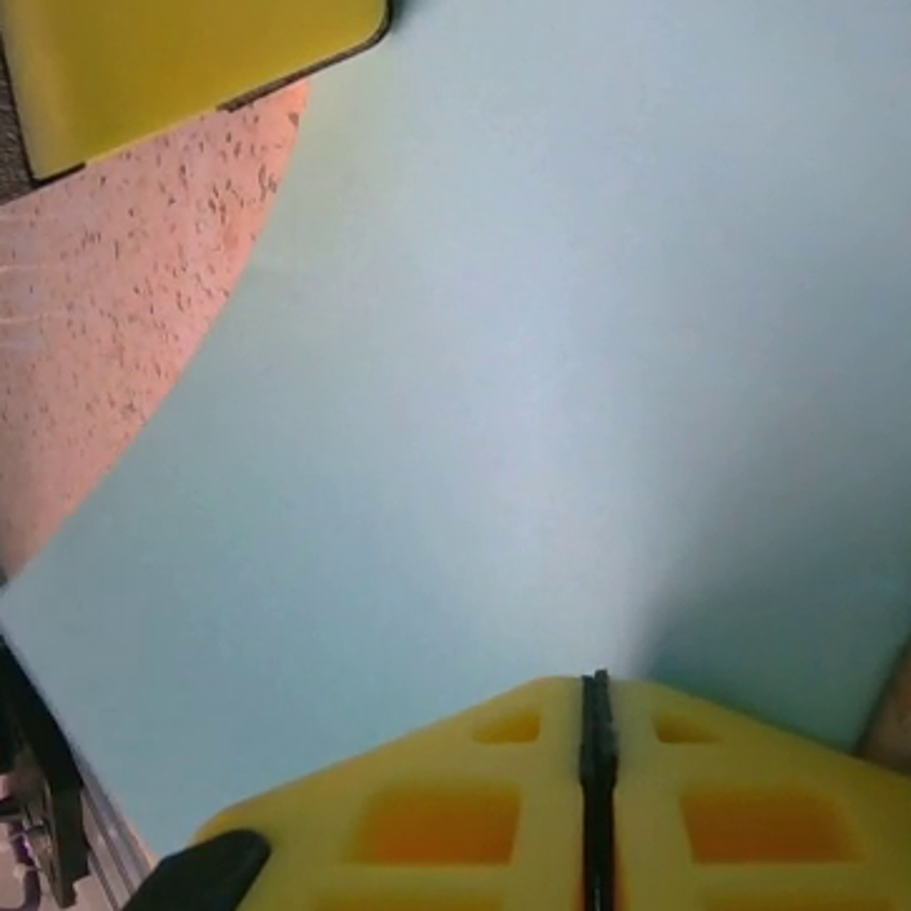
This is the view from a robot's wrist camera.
Query: Along the line the hand is pointing, how far ahead of the fingertips does the thin light blue paper sheet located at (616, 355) lie? Use centimetres. Return JSON.
Result: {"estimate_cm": 1.3}
Query: left/right + up/down from the gripper axis to the thin light blue paper sheet
Use centimetres. Return JSON. Positive means right and up.
Result: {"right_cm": 0.2, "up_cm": 3.3}
